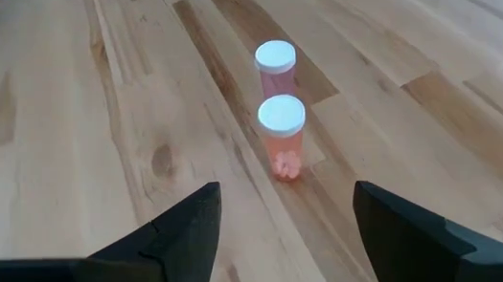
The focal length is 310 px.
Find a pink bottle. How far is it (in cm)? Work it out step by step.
Pixel: (274, 54)
Endpoints: (260, 70), (294, 66)
Size in the image = √((294 − 260)² + (70 − 66)²) = 34 px
Actual size ≈ 2.2 cm
Distance from the camera = focal length × actual size ÷ size in the image = 310 × 2.2 ÷ 34 = 20.1 cm
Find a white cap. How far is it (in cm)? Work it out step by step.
Pixel: (281, 115)
Endpoints: (258, 116), (305, 116)
Size in the image = 305 − 258 = 47 px
Actual size ≈ 2.6 cm
Distance from the camera = focal length × actual size ÷ size in the image = 310 × 2.6 ÷ 47 = 17.1 cm
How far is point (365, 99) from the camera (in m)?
0.253
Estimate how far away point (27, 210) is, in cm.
22.8
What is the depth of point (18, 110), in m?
0.295
